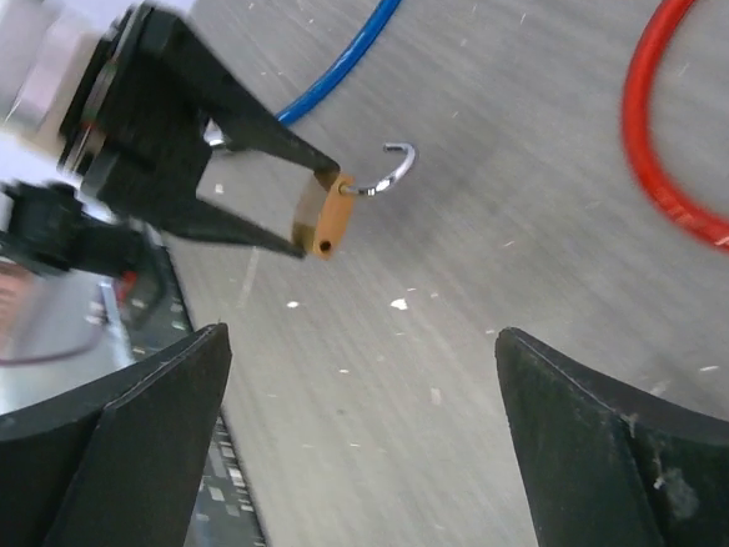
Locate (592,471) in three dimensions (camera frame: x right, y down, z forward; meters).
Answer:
(0.041, 0.035, 0.086)

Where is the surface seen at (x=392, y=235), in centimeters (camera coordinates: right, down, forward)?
(1.9, -2.6, 34.0)

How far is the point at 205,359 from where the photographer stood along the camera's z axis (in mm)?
128

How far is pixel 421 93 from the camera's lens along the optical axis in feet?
1.16

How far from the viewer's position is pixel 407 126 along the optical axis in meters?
0.35

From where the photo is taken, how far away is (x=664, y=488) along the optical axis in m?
0.07

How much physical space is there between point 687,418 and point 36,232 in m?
0.56

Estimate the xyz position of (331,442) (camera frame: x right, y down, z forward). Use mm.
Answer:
(-23, 115, 334)

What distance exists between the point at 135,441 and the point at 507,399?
0.315 feet

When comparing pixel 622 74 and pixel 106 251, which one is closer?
pixel 622 74

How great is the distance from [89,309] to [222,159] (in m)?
0.32

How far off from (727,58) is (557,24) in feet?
0.32

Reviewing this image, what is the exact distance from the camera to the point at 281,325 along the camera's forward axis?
39.7 centimetres

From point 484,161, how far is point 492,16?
105mm

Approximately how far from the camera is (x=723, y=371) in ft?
0.66

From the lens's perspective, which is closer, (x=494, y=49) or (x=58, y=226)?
(x=494, y=49)

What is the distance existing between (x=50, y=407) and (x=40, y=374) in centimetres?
80.1

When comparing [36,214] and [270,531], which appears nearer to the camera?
[270,531]

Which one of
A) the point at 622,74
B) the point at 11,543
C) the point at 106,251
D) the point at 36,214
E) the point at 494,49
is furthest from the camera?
the point at 106,251

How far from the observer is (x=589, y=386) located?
0.308 feet

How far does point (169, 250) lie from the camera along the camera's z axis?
1.833ft

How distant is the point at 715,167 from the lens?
0.22 m

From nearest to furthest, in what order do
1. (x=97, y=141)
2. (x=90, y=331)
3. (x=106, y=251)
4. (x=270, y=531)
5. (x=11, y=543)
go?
1. (x=11, y=543)
2. (x=97, y=141)
3. (x=270, y=531)
4. (x=106, y=251)
5. (x=90, y=331)
